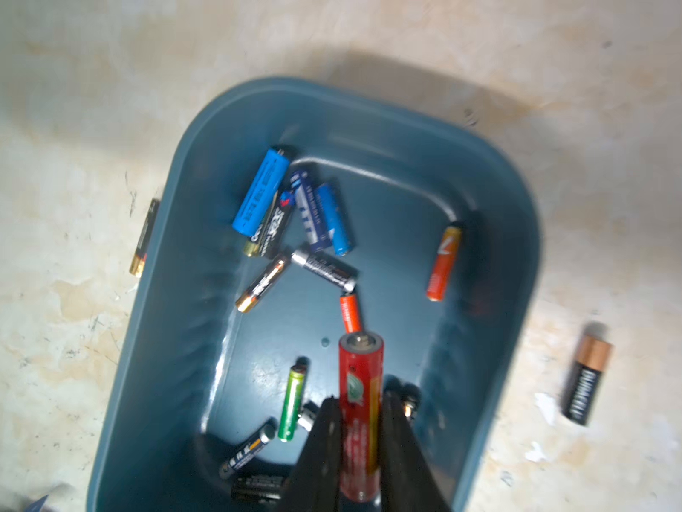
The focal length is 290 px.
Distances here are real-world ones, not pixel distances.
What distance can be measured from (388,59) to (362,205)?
0.087 m

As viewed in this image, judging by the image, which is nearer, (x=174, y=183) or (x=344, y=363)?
(x=344, y=363)

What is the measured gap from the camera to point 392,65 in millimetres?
178

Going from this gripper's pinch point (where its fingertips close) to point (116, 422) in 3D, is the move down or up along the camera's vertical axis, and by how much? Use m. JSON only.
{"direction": "down", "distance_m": 0.020}

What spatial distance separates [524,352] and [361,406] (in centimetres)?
14.8

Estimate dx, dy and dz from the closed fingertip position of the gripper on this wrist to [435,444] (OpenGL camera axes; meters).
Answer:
(0.045, -0.045, -0.060)

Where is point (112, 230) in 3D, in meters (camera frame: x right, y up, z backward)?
(-0.159, 0.017, -0.203)

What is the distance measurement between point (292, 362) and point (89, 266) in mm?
158

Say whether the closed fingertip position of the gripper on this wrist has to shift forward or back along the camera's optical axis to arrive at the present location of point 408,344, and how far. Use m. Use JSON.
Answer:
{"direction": "forward", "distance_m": 0.088}

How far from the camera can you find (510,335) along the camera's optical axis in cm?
11.7

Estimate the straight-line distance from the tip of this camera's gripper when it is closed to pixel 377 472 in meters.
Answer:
0.015

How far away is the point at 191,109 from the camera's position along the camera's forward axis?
0.634 feet

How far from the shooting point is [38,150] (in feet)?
0.677

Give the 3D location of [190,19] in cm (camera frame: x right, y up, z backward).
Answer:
(-10.0, 14.7, -19.1)

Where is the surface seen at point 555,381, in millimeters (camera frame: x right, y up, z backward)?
(134, -73, -177)

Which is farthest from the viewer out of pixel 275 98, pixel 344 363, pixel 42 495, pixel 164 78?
pixel 42 495

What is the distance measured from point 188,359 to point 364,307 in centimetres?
10.9

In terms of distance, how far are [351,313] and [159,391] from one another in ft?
0.361

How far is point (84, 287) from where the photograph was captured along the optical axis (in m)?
0.207

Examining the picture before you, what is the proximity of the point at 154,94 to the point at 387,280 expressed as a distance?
7.72 inches

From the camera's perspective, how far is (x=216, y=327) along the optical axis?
7.31 inches

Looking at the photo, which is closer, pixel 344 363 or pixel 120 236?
pixel 344 363

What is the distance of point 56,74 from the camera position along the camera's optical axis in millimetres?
202

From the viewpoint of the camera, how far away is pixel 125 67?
0.197 meters

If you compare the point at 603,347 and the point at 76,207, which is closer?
the point at 603,347

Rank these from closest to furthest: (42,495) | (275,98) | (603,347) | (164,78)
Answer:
(275,98)
(603,347)
(164,78)
(42,495)

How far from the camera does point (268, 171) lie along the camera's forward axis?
16.3 centimetres
